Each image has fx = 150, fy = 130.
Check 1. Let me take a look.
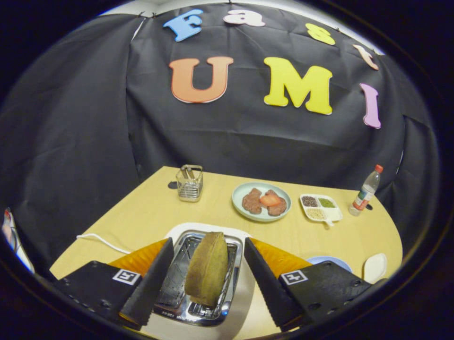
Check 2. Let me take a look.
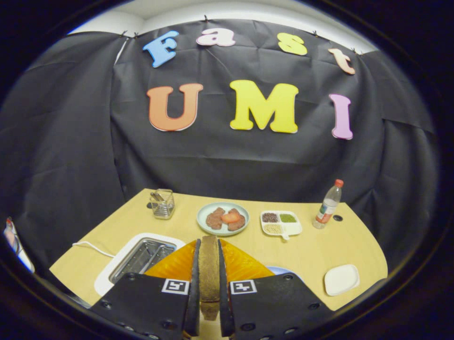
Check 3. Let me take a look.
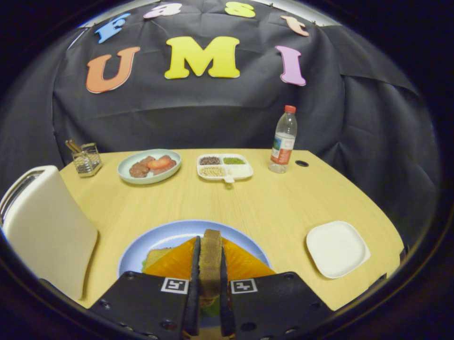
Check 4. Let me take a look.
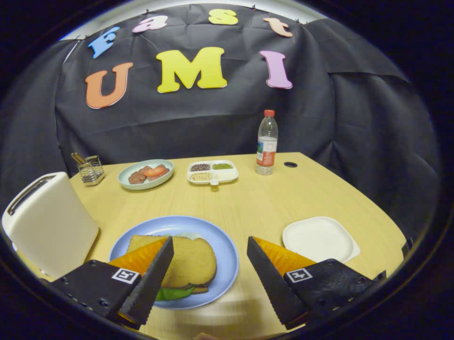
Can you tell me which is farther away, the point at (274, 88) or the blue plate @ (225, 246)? the point at (274, 88)
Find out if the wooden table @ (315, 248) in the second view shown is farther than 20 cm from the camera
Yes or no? yes
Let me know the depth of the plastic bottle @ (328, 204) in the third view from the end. ~45.8 cm
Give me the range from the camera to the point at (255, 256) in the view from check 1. ~10.4 cm
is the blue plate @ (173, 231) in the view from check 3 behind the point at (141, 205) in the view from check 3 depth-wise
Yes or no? no
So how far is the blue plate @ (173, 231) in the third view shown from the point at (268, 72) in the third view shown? ~84.0 cm
